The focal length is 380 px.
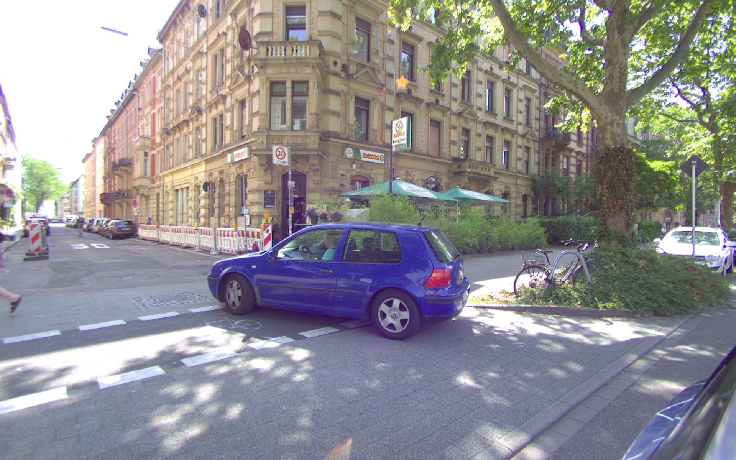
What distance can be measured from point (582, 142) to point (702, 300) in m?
35.3

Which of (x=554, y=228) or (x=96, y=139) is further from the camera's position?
(x=96, y=139)

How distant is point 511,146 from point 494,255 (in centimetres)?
1579

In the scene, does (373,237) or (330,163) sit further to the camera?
(330,163)

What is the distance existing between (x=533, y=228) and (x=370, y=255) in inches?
662

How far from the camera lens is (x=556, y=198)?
3353 cm

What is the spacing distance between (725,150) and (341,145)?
21060 millimetres

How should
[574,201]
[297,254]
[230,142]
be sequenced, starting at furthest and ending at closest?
[574,201]
[230,142]
[297,254]

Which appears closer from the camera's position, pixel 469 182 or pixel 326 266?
pixel 326 266

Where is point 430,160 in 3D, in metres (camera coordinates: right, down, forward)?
(4.01, -3.70, 22.57)

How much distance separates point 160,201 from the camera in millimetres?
32612

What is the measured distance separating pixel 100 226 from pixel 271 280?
3775cm

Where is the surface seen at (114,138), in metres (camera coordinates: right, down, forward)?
(-35.03, -11.90, 53.71)

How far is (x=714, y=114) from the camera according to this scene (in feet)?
68.8

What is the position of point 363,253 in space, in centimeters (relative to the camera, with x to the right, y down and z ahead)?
(0, 38, 523)

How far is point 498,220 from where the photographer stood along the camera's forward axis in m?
17.1

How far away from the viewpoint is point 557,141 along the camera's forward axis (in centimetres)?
3229

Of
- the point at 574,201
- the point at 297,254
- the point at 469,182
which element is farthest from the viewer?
the point at 574,201

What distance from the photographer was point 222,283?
583 centimetres

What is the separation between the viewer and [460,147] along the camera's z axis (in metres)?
24.4

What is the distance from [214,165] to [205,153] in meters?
1.69

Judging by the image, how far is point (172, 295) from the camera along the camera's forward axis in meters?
7.08

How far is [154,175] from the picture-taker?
34.2 meters
